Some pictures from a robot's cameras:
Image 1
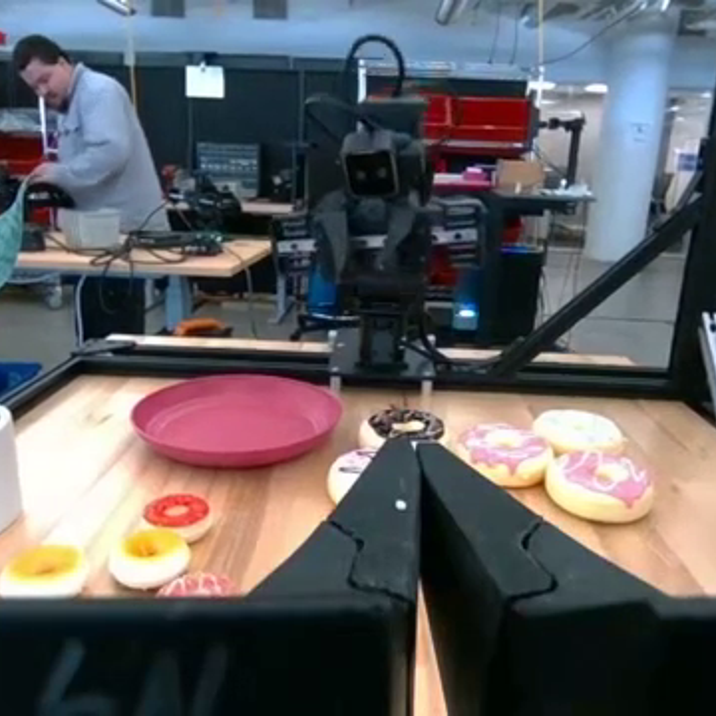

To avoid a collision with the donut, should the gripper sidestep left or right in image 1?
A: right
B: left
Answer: B: left
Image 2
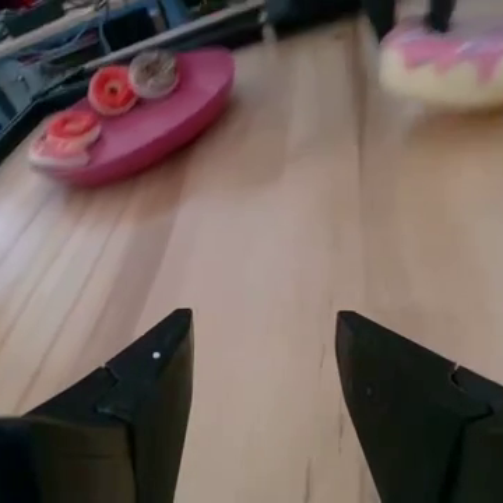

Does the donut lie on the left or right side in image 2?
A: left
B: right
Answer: A: left
